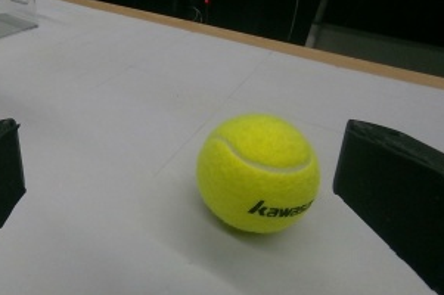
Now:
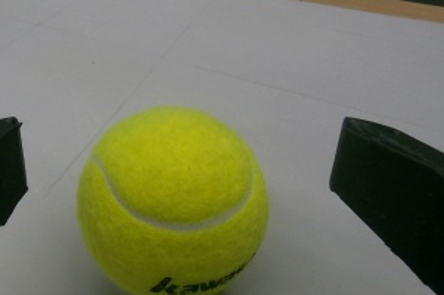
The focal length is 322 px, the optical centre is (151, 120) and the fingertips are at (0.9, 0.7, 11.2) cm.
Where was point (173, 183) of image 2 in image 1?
[268, 146]
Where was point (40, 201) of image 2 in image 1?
[151, 178]
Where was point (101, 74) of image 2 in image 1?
[184, 104]
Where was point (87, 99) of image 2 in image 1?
[176, 120]
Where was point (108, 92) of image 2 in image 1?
[191, 116]
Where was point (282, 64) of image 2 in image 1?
[323, 110]
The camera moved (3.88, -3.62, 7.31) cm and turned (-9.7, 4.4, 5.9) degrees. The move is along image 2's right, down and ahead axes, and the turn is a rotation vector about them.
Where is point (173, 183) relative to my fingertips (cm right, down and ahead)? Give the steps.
Match in image 1: (268, 146)
Lens distortion: small
Corrected for the turn = (268, 146) rotated by (9.7, -4.4, -5.9) degrees = (240, 81)
Disparity in y = 81 - 183 = -102 px
Pixels from centre = 81 - 120 = -39 px
Depth = (focal length * move down - pixels from centre * move ahead) / disparity = (322 * (-3.62) - (-39) * 7.31) / (-102) = (-1165.64 - (-285.09)) / (-102) = -880.55 / (-102) = 8.6 cm
Right of the camera = (x - centre x) * depth / focal length = (173 - 151) * 8.6 / 322 = 0.6 cm
Down from the camera = (y - centre y) * depth / focal length = (183 - 120) * 8.6 / 322 = 1.7 cm
From the fingertips = (right, down, depth) - fingertips = (0.6, 1.7, 8.6) - (0.9, 0.7, 11.2) = (-0.3, 1.0, -2.6) cm
If I closed now, would that point be between the fingertips? maybe
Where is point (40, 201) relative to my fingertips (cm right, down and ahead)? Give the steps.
Match in image 1: (151, 178)
Lens distortion: small
Corrected for the turn = (151, 178) rotated by (9.7, -4.4, -5.9) degrees = (130, 124)
Disparity in x = 130 - 40 = 90 px
Pixels from centre = 130 - 151 = -21 px
Depth = (focal length * move right - pixels from centre * move ahead) / disparity = (322 * 3.88 - (-21) * 7.31) / 90 = (1249.36 - (-153.51)) / 90 = 1402.87 / 90 = 15.6 cm
Right of the camera = (x - centre x) * depth / focal length = (40 - 151) * 15.6 / 322 = -5.4 cm
Down from the camera = (y - centre y) * depth / focal length = (201 - 120) * 15.6 / 322 = 3.9 cm
From the fingertips = (right, down, depth) - fingertips = (-5.4, 3.9, 15.6) - (0.9, 0.7, 11.2) = (-6.3, 3.2, 4.4) cm
If I closed now, would that point be between the fingertips? no
